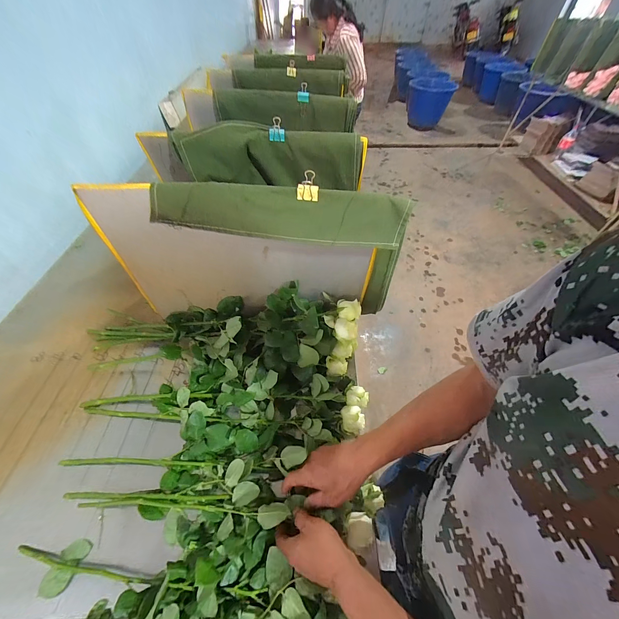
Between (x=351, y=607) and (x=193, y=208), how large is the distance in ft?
1.835

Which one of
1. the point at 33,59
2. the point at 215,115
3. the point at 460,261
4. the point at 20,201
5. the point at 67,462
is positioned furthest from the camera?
the point at 460,261

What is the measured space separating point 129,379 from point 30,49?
1.546 meters

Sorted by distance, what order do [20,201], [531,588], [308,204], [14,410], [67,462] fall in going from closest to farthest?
1. [531,588]
2. [308,204]
3. [67,462]
4. [14,410]
5. [20,201]

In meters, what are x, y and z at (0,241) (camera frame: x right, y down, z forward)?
(-0.998, -0.220, 0.868)

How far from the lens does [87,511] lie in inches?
18.68

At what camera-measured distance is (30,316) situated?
758 millimetres

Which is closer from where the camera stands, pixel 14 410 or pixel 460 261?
pixel 14 410

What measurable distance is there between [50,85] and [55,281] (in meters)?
1.047

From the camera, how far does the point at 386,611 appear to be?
29.3 centimetres

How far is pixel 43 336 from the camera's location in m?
0.708

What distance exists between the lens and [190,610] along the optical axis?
1.249 ft

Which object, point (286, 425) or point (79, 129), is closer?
point (286, 425)

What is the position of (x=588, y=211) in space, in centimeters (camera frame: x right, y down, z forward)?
(203.6, -71.8, 196.1)

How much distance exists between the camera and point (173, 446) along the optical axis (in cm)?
54.9

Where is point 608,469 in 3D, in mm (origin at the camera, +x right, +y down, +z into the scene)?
(182, 97, 164)

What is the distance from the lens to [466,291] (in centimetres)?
174.2

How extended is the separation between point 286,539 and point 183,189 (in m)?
0.557

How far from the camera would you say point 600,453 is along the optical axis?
0.170m

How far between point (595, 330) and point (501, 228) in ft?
7.968

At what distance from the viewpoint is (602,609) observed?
0.155m

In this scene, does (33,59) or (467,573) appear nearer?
(467,573)

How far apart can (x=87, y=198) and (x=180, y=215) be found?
0.152 metres
